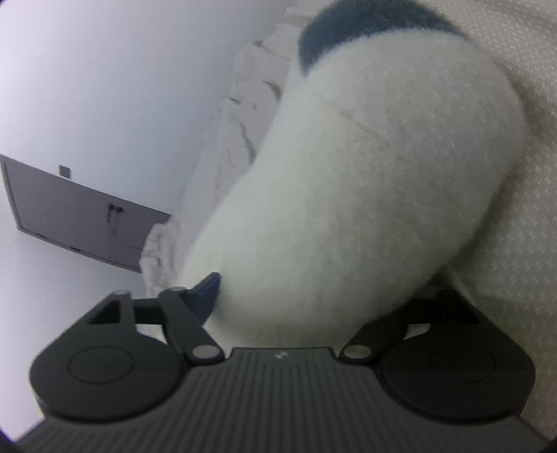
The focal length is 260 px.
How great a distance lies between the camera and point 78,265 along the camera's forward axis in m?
1.730

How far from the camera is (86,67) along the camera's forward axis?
0.782 meters

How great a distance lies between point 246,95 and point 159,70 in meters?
0.743

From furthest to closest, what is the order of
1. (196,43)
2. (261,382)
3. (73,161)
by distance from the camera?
(73,161)
(196,43)
(261,382)

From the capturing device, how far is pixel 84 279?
1.704m

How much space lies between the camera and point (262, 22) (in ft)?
2.654

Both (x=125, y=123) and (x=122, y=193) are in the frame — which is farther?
(x=122, y=193)

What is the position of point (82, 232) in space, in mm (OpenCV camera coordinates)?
(-1560, 77, 1588)

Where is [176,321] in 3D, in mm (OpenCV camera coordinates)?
(-33, 31, 73)

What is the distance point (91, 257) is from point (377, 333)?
8.022 feet

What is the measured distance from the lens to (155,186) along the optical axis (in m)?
1.368

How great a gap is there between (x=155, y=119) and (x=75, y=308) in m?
1.683

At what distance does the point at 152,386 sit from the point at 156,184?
1.501 metres

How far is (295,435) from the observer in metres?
0.035

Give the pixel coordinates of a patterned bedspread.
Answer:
(515, 244)

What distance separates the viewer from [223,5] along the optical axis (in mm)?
731

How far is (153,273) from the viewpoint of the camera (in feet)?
2.679

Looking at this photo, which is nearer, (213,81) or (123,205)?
(213,81)
